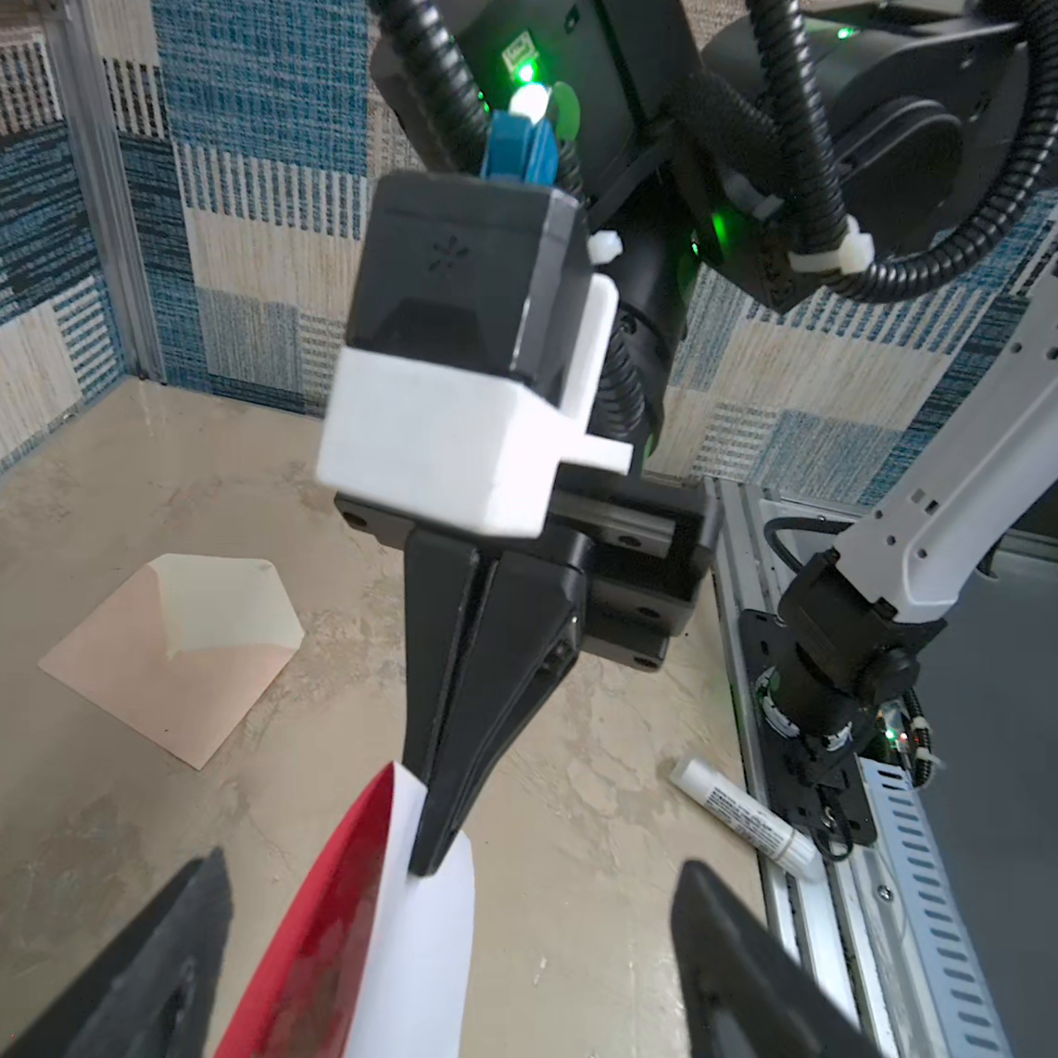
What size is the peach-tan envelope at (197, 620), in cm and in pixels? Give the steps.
Physical span ≈ 16.6 cm
Edge pixels: (117, 718), (249, 558)
Span in pixels = sqrt((249 - 117)^2 + (718 - 558)^2) = 207 px
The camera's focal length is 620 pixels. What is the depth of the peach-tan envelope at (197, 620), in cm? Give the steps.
Distance from the camera = focal length * physical span / span in pixels = 620 * 16.6 / 207 = 49.7 cm
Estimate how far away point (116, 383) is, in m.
0.779
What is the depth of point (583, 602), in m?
0.164
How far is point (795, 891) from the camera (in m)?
0.421
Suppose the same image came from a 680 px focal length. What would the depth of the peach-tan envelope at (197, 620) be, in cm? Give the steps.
Distance from the camera = focal length * physical span / span in pixels = 680 * 16.6 / 207 = 54.5 cm
